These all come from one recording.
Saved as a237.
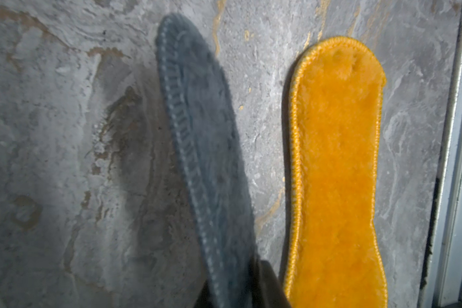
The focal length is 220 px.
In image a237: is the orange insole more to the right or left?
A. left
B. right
B.
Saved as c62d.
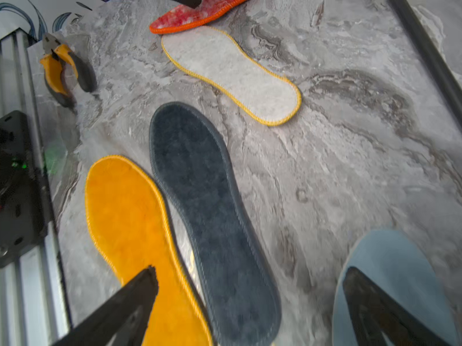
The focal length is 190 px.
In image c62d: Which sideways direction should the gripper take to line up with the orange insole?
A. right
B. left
B.
